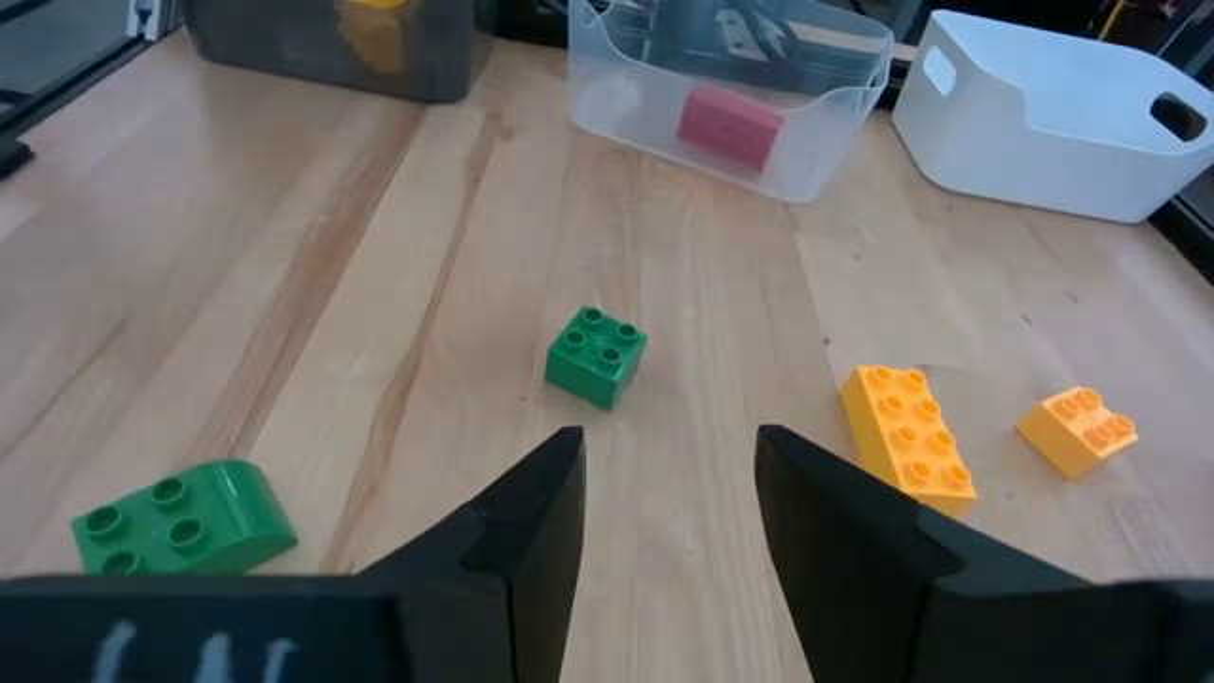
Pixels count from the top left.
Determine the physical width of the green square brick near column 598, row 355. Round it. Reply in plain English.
Side to side, the width of the green square brick near column 598, row 355 is about 3 cm.
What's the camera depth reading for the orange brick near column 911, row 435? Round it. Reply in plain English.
The estimated depth of the orange brick near column 911, row 435 from the camera is 23 cm.
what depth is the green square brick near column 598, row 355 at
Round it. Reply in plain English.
The depth of the green square brick near column 598, row 355 is 23 cm.
